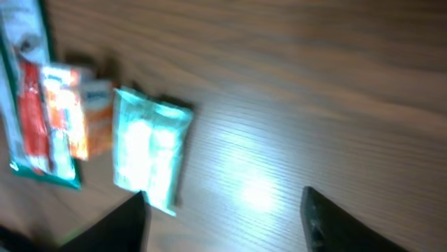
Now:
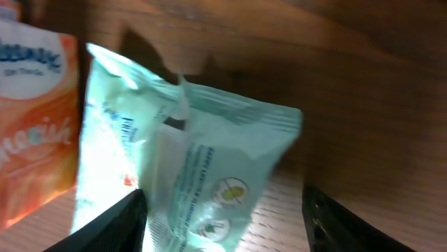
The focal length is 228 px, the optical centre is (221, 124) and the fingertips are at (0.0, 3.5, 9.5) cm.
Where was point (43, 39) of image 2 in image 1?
[102, 87]
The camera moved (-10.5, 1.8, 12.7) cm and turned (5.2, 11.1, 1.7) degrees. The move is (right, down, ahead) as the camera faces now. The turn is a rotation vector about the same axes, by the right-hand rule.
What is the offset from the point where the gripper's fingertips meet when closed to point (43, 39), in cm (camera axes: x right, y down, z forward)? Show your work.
In image 1: (102, 87)
Lens distortion: small
Without the rotation = (102, 87) rotated by (-5.2, -11.1, -1.7) degrees = (39, 109)
Shift in y = 109 - 39 = 70 px
Pixels from centre = 109 - 124 = -15 px
Depth = (focal length * move down - pixels from centre * move ahead) / shift = (228 * 1.8 - (-15) * 12.7) / 70 = (410.4 - (-190.5)) / 70 = 600.9 / 70 = 8.6 cm
Right of the camera ~ -6.8 cm
Down from the camera ~ -3.3 cm
Offset = (right, down, depth) - fingertips = (-6.8, -3.3, 8.6) - (0.0, 3.5, 9.5) = (-6.8, -6.8, -0.9) cm
Between the fingers? no
